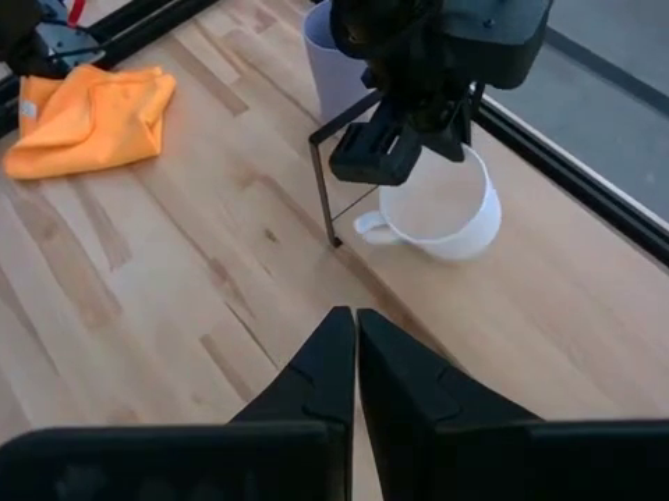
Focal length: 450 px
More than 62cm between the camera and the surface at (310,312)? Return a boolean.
False
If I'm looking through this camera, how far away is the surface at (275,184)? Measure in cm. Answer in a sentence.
The distance between the lens and the surface at (275,184) is 53.3cm.
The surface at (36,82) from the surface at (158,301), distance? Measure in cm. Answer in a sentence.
distance from the surface at (36,82) to the surface at (158,301) is roughly 35.0cm
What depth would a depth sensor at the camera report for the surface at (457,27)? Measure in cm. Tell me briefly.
The surface at (457,27) appears at a camera distance of 25.0cm.
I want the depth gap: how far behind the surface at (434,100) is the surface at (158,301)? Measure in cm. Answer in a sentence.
The depth offset of the surface at (158,301) relative to the surface at (434,100) is 19.7cm.
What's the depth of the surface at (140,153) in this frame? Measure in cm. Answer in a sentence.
The picture puts the surface at (140,153) at a depth of 55.3cm.
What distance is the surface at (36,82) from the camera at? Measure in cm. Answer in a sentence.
From the look of it, the surface at (36,82) is 57.4cm from the camera.
